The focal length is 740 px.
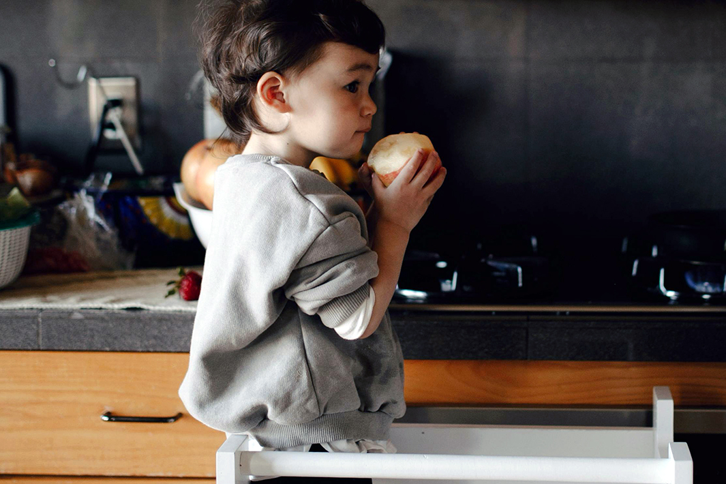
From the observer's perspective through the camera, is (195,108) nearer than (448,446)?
No

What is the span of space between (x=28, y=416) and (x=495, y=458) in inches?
28.8

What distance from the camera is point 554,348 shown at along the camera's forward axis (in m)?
1.06

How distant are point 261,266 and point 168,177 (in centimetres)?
88

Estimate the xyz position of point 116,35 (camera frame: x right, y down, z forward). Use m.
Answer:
(-0.52, -0.44, 1.57)

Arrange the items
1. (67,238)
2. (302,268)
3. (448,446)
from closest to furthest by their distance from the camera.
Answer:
(302,268), (448,446), (67,238)

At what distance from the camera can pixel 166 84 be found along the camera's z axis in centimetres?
159

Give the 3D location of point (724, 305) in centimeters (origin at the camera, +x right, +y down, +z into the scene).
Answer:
(51, 9, 106)

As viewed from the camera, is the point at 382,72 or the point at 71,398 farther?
the point at 382,72

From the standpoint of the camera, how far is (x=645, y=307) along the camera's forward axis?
3.48 ft

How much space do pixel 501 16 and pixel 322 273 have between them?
38.7 inches

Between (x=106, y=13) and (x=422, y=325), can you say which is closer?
(x=422, y=325)

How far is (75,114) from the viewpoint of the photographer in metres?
1.61

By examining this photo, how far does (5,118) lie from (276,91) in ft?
3.43

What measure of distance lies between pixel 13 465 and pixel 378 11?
107 centimetres

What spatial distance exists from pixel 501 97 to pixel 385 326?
0.81 meters

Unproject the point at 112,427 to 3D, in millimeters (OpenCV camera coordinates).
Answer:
(-373, 276, 1104)

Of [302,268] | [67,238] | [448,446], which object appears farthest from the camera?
[67,238]

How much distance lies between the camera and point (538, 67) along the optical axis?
5.02ft

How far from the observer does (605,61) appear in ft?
4.99

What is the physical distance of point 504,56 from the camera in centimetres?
153

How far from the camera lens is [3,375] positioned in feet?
3.63

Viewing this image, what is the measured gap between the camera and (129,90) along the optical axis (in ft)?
5.19
